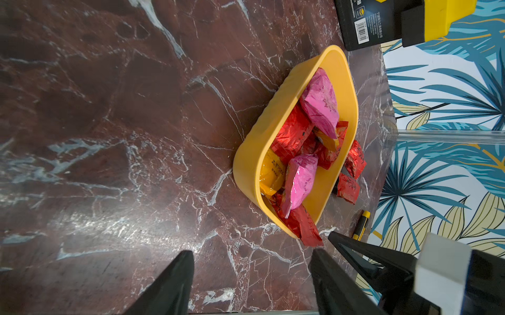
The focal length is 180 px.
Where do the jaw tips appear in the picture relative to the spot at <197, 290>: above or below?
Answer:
The jaw tips appear above the spot at <197, 290> in the picture.
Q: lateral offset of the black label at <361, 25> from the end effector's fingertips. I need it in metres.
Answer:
Roughly 0.210 m to the right for the black label at <361, 25>.
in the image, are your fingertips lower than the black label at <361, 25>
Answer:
Yes.
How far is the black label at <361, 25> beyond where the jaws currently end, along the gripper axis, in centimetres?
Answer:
34.4 cm forward.
